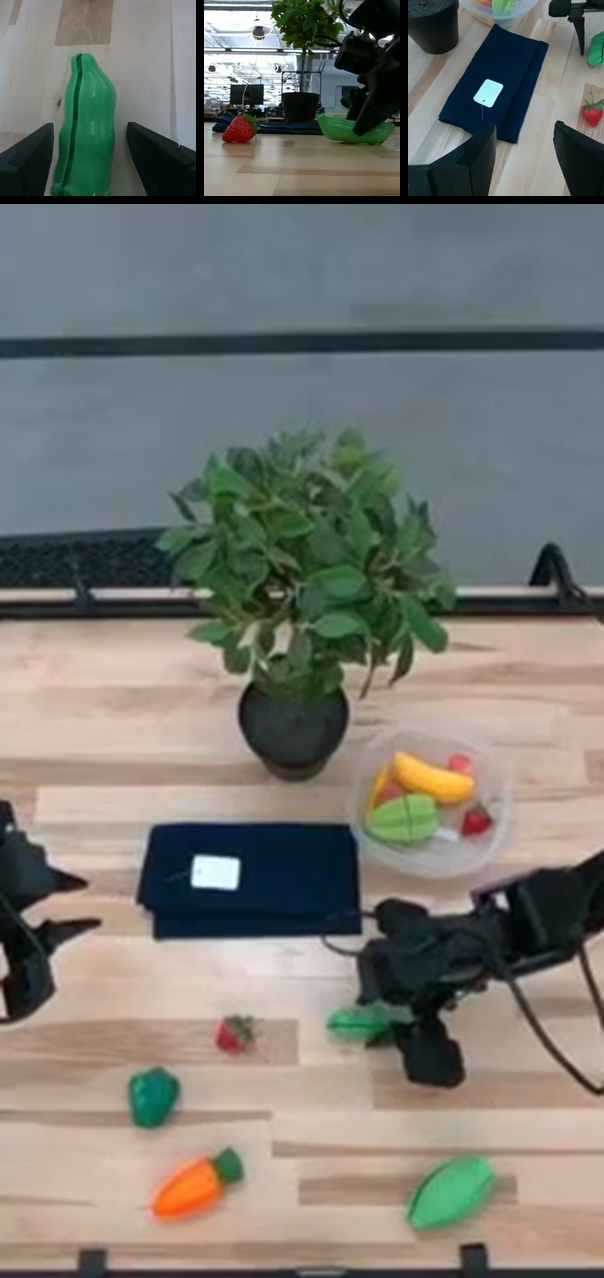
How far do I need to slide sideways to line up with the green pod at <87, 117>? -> 0.004 m to the left
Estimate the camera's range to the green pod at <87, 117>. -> 0.094 m
